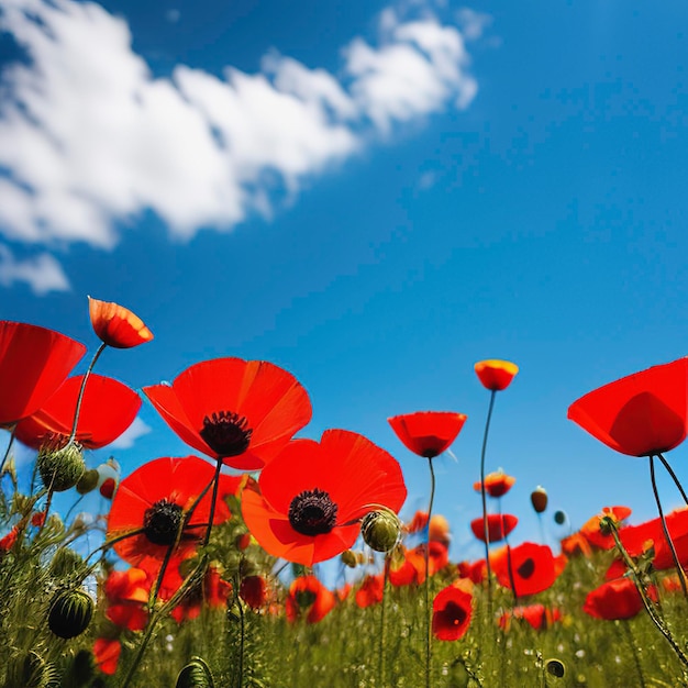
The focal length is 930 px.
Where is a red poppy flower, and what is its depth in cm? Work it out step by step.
Location: (233, 409)
Endpoints: (145, 394), (310, 418)
Apparent size = sqrt((310 - 145)**2 + (418 - 394)**2) = 167 px
Real size ~ 7.5 cm
Depth = focal length * real size / apparent size = 930 * 7.5 / 167 = 41.8 cm
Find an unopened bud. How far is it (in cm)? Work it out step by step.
Location: (60, 466)
Endpoints: (45, 486), (77, 444)
Apparent size = sqrt((77 - 45)**2 + (486 - 444)**2) = 53 px
Real size ~ 2.1 cm
Depth = focal length * real size / apparent size = 930 * 2.1 / 53 = 36.8 cm
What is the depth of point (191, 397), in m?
0.41
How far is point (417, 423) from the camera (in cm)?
56.6
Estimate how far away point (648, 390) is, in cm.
40.8
